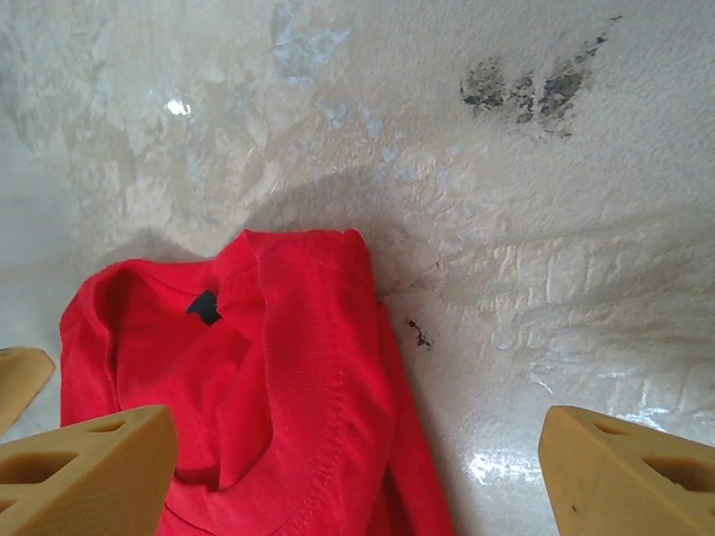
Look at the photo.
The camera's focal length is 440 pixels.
Is the spot at pixel <305, 92> further away from the camera than the spot at pixel <435, 28>? Return a boolean.
True
Tell me the distance between the camera and the spot at pixel <538, 423>. [cm]
12.1 cm
From where this photo was taken, how far away is the spot at pixel <332, 447>, in cm?
12.0 cm
